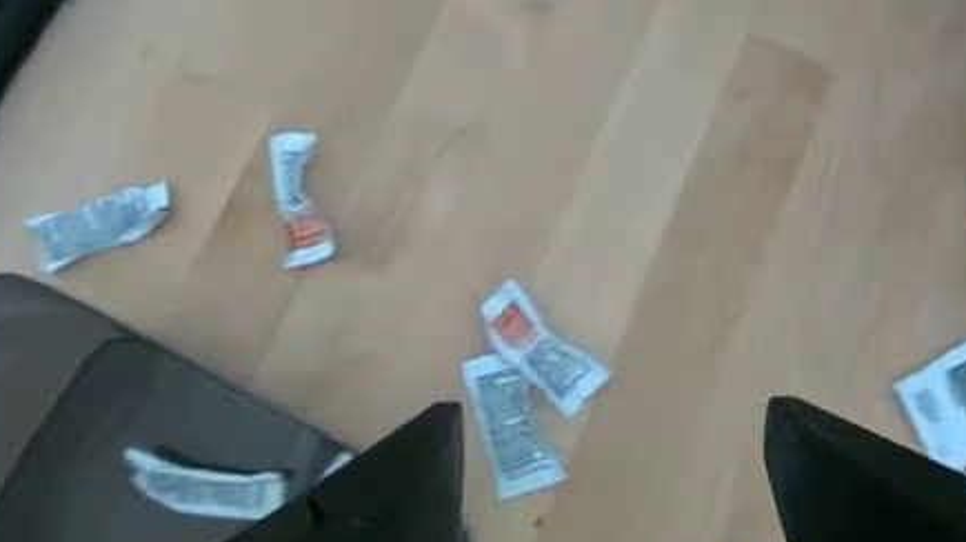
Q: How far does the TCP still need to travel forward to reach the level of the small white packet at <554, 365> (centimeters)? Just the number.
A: 19.2
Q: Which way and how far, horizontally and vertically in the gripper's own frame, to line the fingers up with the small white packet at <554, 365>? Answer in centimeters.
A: left 0.6, down 8.1
